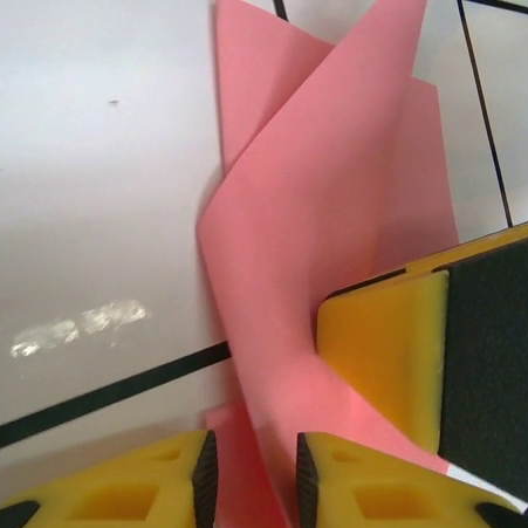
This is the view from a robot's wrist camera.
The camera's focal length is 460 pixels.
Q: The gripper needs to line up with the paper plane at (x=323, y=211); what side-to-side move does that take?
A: right by 1.8 centimeters
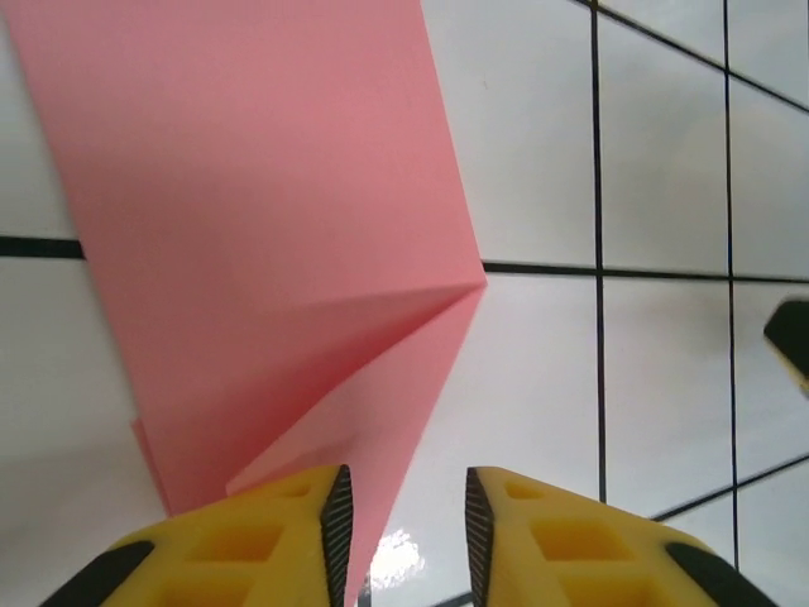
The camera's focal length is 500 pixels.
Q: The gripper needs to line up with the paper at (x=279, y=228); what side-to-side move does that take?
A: left by 3.1 centimeters
